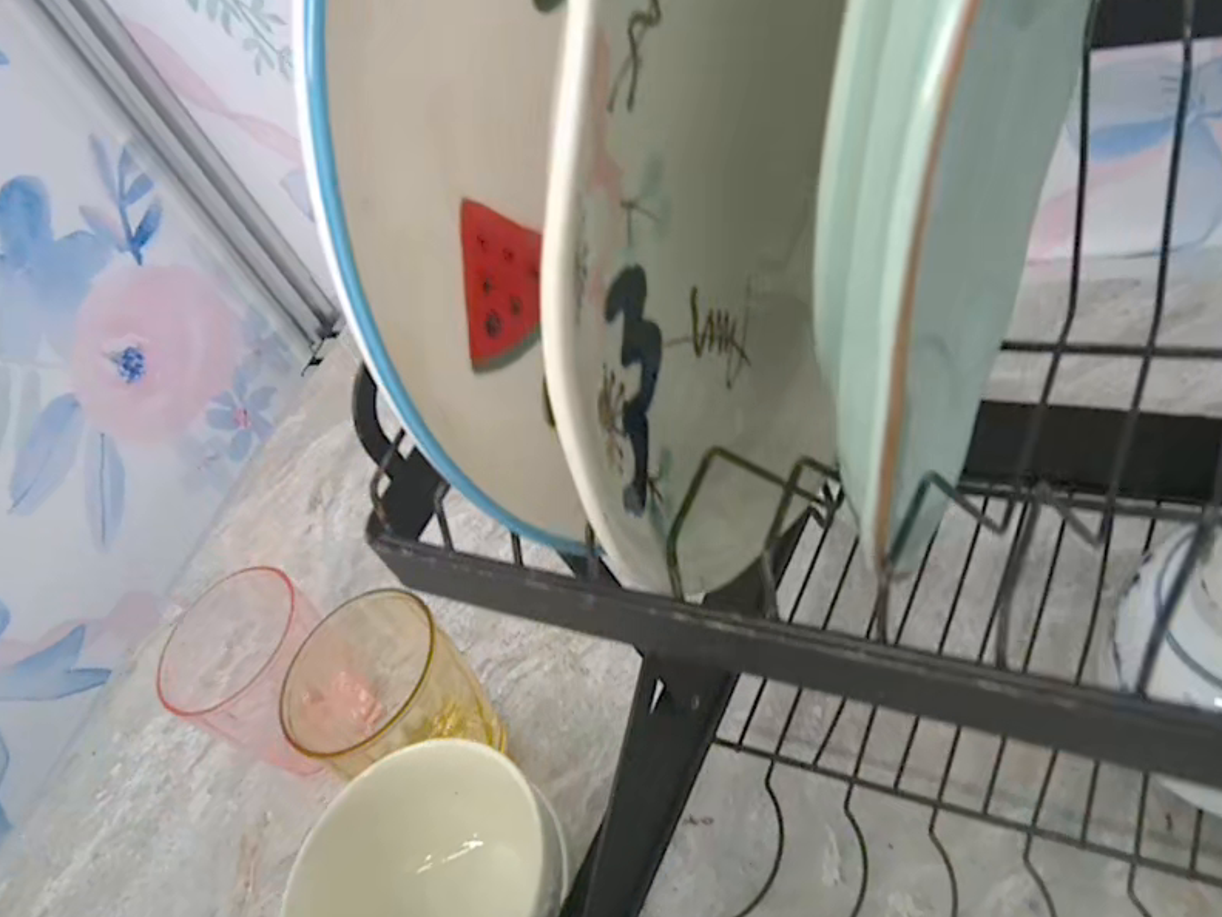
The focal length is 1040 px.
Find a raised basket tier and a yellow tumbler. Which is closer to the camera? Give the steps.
Raised basket tier: pixel (1003, 686), depth ≈ 17.9 cm
Yellow tumbler: pixel (384, 686), depth ≈ 47.5 cm
Depths: 17.9 < 47.5
Closer: raised basket tier
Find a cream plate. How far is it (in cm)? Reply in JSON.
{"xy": [713, 141], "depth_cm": 19.8}
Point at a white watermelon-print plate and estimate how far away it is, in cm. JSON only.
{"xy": [459, 110], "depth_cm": 18.8}
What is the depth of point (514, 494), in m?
0.214
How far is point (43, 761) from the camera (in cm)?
73.9
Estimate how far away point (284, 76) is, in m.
0.718
